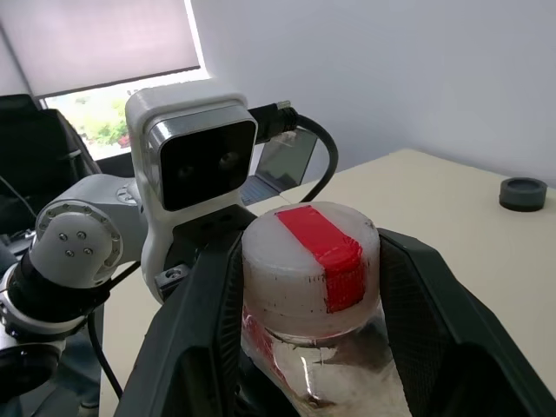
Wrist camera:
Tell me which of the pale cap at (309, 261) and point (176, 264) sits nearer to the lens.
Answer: the pale cap at (309, 261)
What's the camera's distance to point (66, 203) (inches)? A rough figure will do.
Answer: approximately 9 inches
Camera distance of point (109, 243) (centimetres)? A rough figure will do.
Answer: approximately 23 centimetres
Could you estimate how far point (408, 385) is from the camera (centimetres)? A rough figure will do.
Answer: approximately 7 centimetres
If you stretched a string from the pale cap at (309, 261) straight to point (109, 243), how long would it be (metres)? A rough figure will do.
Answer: approximately 0.19 metres
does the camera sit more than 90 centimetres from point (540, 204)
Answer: no
